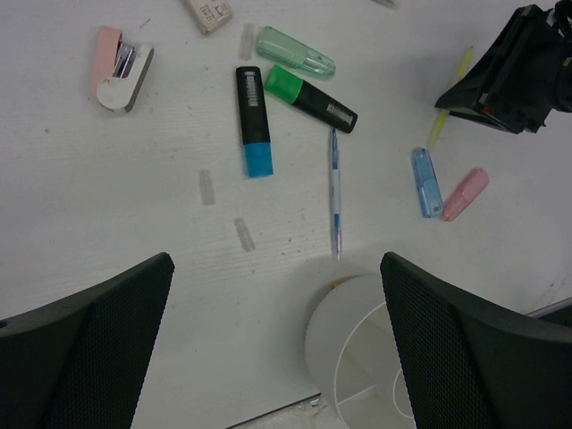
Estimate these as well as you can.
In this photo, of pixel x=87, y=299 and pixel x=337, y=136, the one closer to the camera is pixel x=87, y=299.
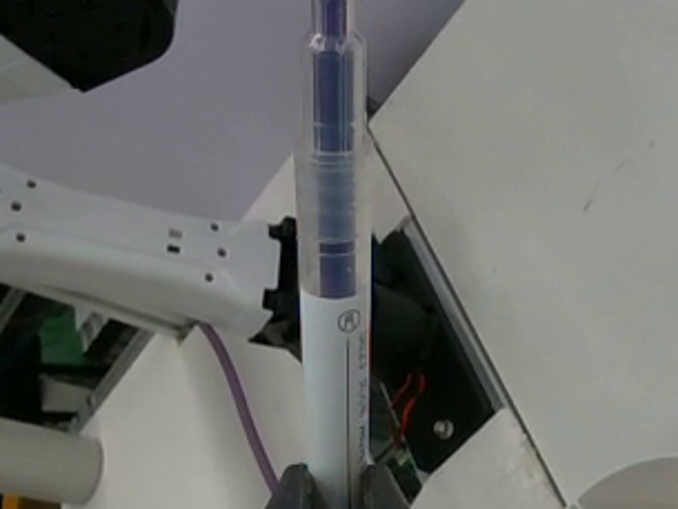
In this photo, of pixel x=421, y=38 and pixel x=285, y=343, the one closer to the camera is pixel x=285, y=343.
